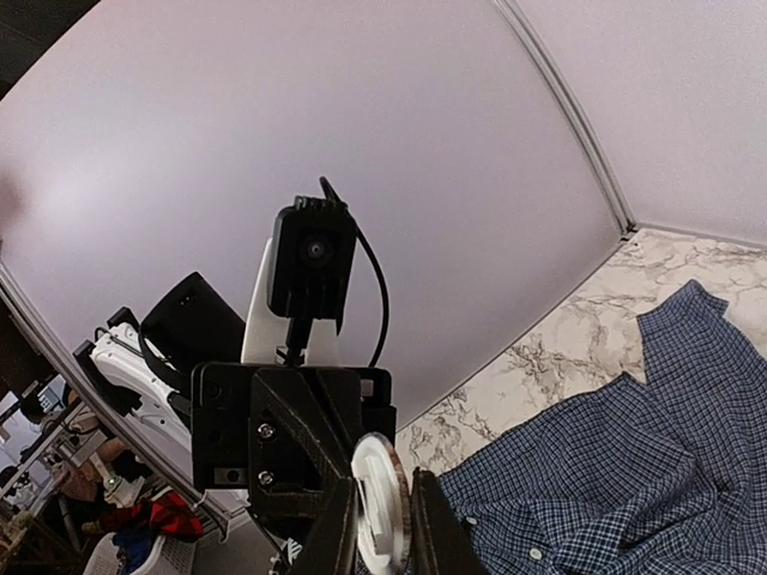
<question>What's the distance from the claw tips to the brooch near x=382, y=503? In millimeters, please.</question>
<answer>5 millimeters</answer>
